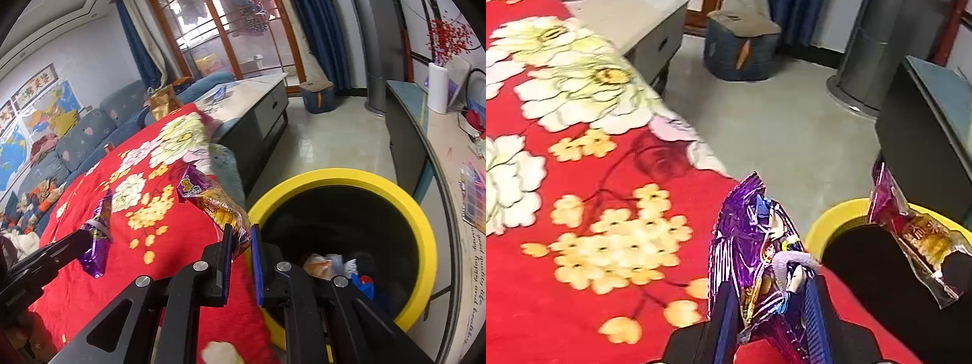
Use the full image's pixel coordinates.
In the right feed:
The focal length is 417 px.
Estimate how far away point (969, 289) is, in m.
0.19
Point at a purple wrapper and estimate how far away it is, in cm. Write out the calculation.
Pixel: (761, 261)
Edges: (708, 263), (812, 271)
Size in the image = sqrt((812 - 708)^2 + (271 - 263)^2) = 104 px
True size ≈ 3.3 cm
Depth = focal length * true size / size in the image = 417 * 3.3 / 104 = 13.2 cm
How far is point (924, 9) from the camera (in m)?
1.51
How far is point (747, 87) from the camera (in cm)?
169.6
